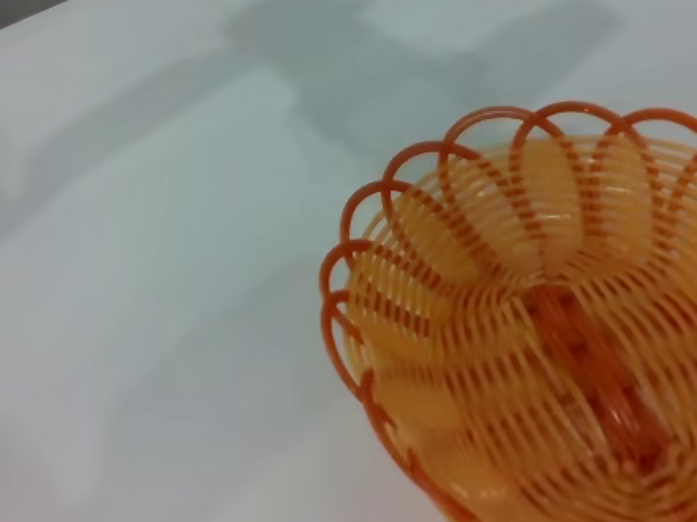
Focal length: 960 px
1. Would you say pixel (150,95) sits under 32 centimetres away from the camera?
no
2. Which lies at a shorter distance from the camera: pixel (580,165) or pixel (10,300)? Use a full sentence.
In the depth comparison of pixel (580,165) and pixel (10,300), the closer one is pixel (580,165).
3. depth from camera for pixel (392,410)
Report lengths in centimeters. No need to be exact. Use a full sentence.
The camera's distance to pixel (392,410) comes out to 25 centimetres.
